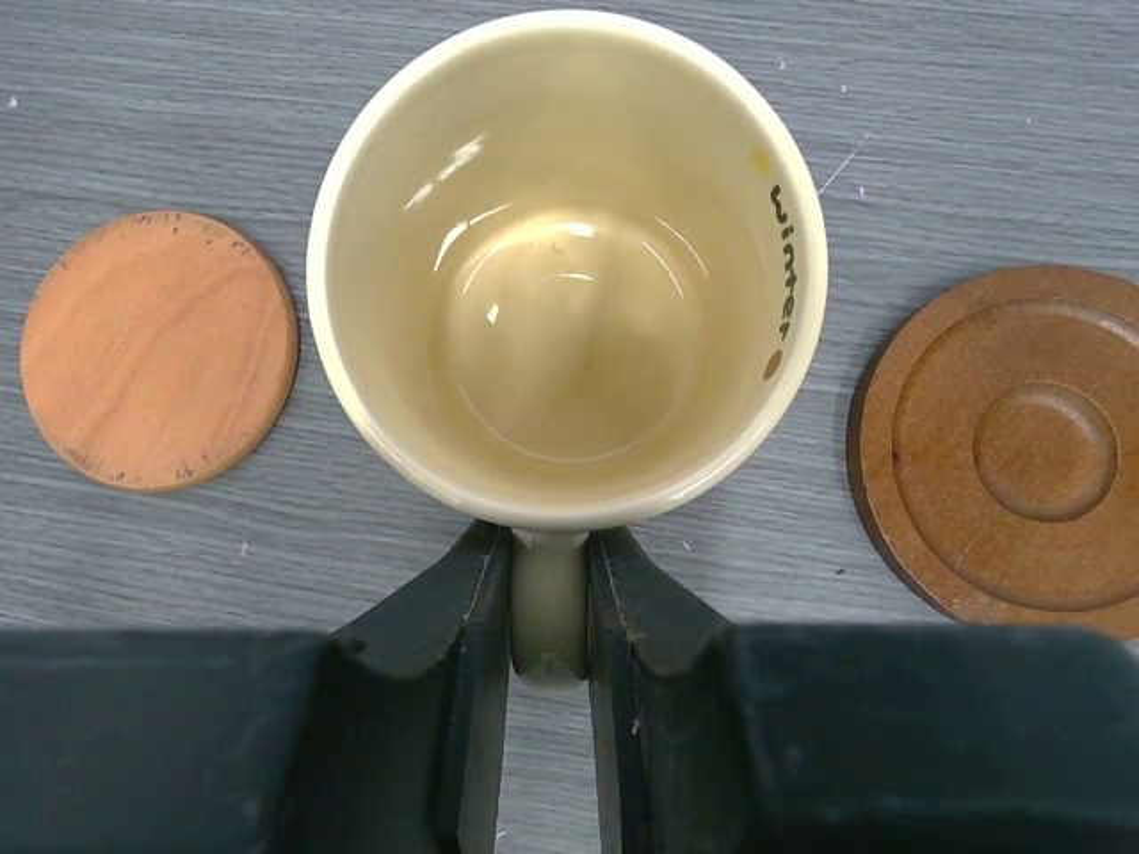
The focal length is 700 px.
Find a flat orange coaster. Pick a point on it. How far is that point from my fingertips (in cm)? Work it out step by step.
Where the fingertips would meet: pixel (549, 518), depth ≈ 14.9 cm
Flat orange coaster: pixel (157, 351), depth ≈ 21.8 cm
Forward = object depth − fingertip depth = 21.8 − 14.9 = 6.9 cm
Right of the fingertips ≈ -12.4 cm
Down from the fingertips ≈ -4.4 cm
Distance = √(forward² + right² + down²) = √(6.9² + (-12.4)² + (-4.4)²) = 14.9 cm
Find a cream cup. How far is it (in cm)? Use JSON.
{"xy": [566, 269], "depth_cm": 13.9}
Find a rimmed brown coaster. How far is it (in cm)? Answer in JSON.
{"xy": [1015, 445], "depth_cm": 20.1}
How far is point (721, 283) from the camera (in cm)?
12.7
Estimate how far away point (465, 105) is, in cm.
11.0
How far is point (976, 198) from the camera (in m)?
0.216
